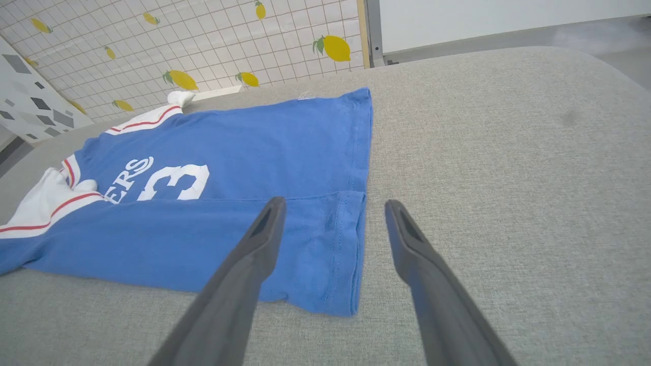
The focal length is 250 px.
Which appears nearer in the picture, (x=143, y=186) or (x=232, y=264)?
(x=232, y=264)

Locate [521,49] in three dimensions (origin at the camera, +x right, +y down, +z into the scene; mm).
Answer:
(277, -189, 346)

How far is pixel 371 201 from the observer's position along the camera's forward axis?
0.717 ft

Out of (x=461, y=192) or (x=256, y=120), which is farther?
(x=256, y=120)

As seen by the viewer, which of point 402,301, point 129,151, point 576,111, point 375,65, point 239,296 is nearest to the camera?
point 239,296

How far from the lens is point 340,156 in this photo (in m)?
0.257

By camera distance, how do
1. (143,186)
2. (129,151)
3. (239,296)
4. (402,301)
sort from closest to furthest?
1. (239,296)
2. (402,301)
3. (143,186)
4. (129,151)

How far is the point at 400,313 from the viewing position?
0.540 feet

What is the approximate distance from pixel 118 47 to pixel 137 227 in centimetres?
96.0

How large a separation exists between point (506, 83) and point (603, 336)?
0.858 ft

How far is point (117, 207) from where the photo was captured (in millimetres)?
269

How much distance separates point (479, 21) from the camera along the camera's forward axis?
0.883 metres

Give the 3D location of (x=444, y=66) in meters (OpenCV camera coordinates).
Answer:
(0.164, -0.161, 0.346)

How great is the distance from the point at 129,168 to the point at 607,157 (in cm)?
51.5

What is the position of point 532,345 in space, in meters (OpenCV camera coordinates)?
(0.120, 0.095, 0.140)

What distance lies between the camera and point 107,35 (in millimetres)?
819

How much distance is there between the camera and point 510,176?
8.17 inches

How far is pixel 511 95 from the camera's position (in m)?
0.273

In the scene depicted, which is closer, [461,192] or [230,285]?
[230,285]

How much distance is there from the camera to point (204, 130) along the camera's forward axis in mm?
347

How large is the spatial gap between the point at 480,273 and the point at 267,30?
87.6 cm

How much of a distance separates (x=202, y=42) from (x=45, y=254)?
81.1 cm

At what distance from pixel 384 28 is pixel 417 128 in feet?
2.772
